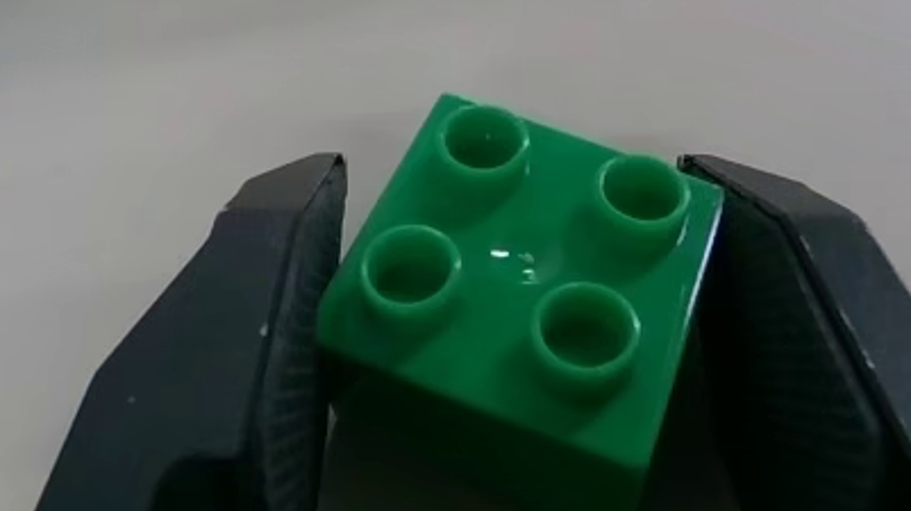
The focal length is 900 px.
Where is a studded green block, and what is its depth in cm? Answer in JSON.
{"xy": [512, 296], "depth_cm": 7.9}
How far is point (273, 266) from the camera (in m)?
0.073
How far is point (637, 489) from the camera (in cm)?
7.4
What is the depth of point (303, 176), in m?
0.091
